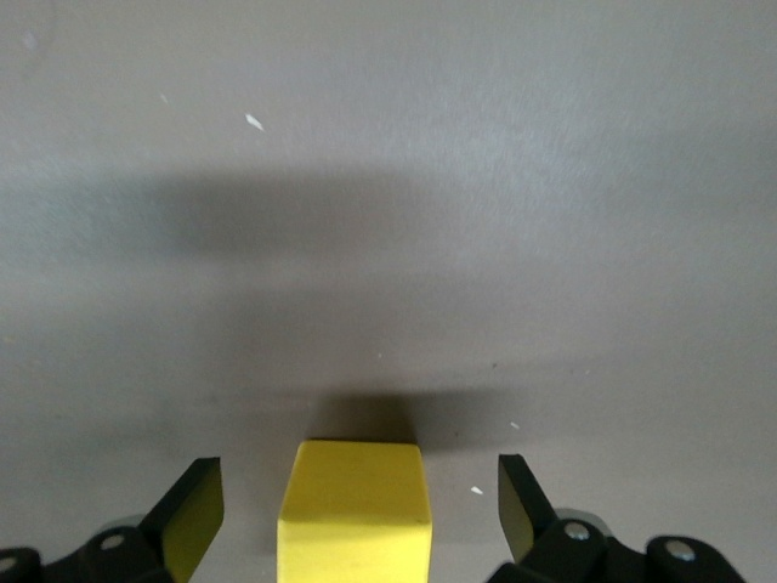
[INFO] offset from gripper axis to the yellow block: Left by 0.1 cm and down by 1.0 cm
